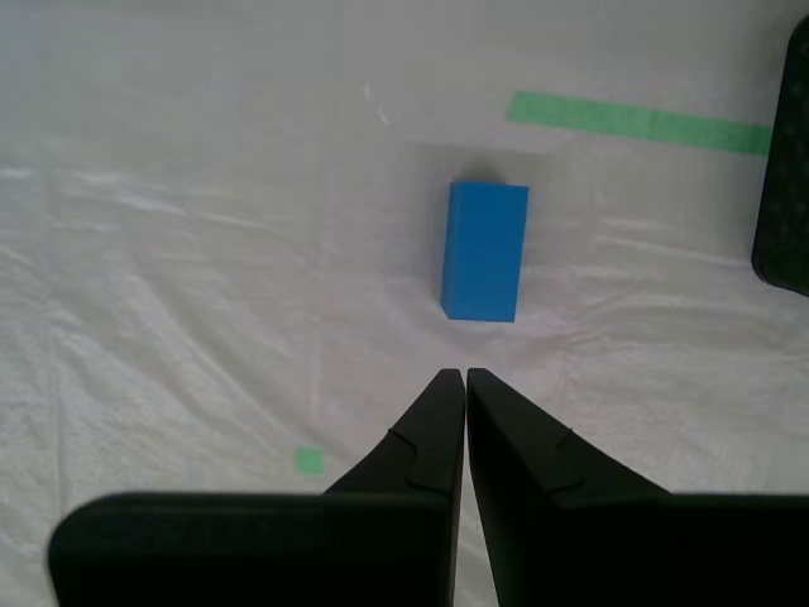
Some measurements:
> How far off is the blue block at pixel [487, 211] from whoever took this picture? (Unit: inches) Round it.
11
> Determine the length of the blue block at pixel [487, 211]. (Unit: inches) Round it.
3
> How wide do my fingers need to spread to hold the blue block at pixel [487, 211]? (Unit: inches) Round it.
2
